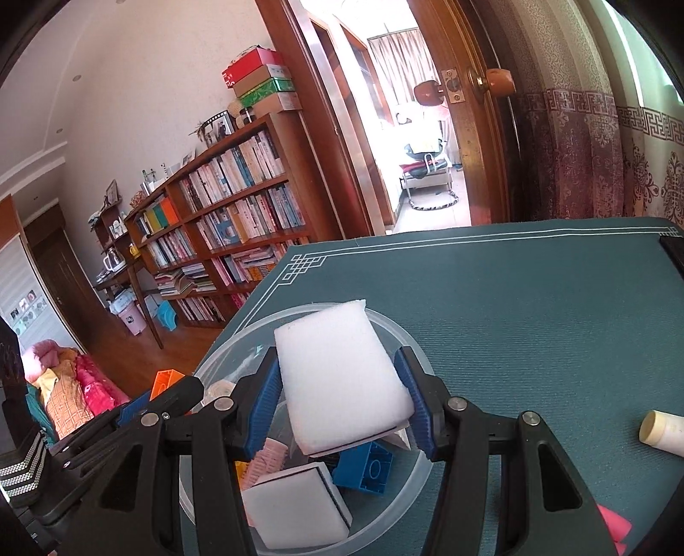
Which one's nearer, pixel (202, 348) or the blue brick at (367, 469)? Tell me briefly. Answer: The blue brick at (367, 469) is closest.
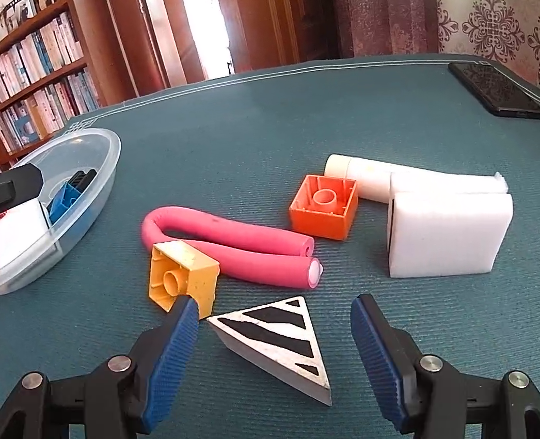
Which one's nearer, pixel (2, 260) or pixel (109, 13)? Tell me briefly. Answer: Pixel (2, 260) is closest.
